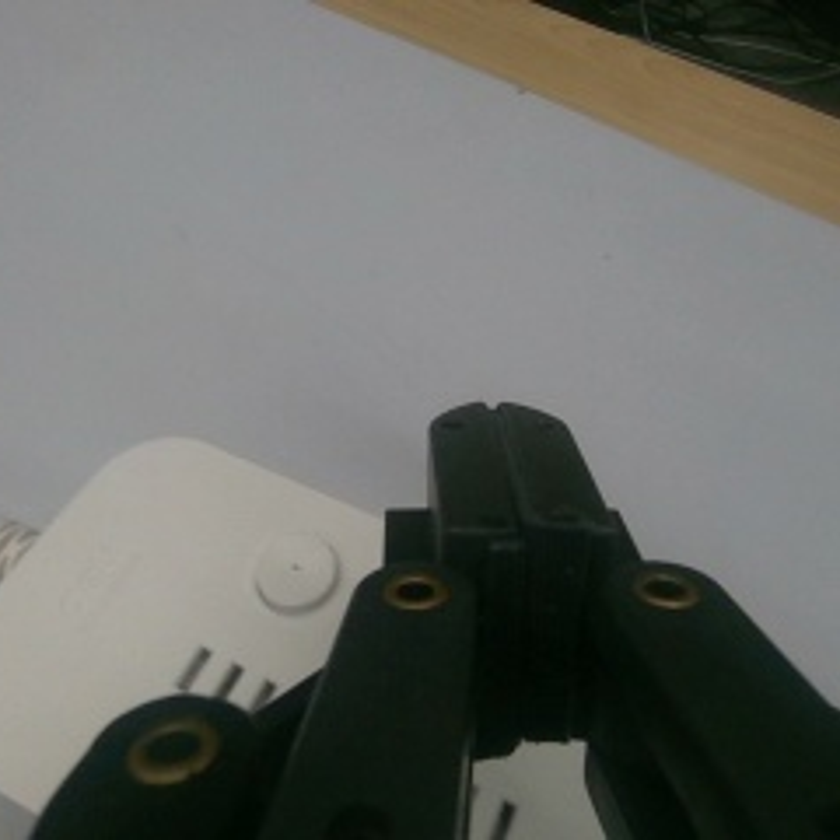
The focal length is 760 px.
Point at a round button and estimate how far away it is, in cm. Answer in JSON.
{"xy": [299, 568], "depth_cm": 13.3}
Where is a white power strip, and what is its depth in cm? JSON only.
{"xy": [176, 593], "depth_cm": 13.1}
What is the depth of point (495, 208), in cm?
24.4
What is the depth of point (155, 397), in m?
0.20
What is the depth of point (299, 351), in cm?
20.6
